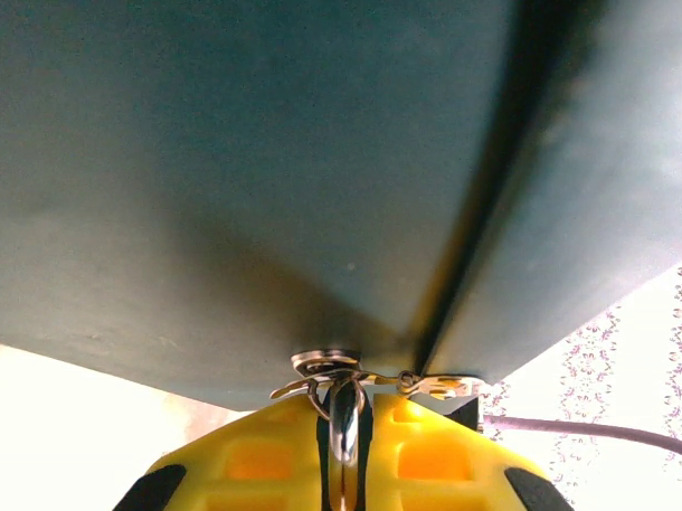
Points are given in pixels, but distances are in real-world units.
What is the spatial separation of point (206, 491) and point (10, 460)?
2.86 inches

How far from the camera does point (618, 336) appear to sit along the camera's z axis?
61.2 centimetres

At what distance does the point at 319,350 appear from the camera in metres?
0.086

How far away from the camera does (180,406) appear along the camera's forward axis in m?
0.173

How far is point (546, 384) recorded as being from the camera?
2.035 ft

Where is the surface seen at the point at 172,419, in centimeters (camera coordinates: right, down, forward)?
(-6.5, 6.3, 16.7)

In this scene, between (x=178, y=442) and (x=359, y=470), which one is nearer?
(x=359, y=470)

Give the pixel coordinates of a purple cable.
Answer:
[594, 432]

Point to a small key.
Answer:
(443, 385)

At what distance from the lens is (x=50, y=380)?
0.349 feet

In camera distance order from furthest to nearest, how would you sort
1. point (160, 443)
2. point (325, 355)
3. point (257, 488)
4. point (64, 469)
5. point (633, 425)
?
1. point (633, 425)
2. point (160, 443)
3. point (64, 469)
4. point (325, 355)
5. point (257, 488)

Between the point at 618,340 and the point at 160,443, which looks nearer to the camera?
the point at 160,443

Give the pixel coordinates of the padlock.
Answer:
(344, 434)

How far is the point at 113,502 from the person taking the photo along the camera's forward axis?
13.8cm

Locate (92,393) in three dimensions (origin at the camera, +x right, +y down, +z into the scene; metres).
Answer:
(-0.069, 0.038, 0.121)

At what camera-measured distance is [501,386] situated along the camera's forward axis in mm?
630

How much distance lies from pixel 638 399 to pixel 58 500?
698 millimetres

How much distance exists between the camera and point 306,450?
0.068 meters

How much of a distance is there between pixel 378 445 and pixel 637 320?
26.84 inches
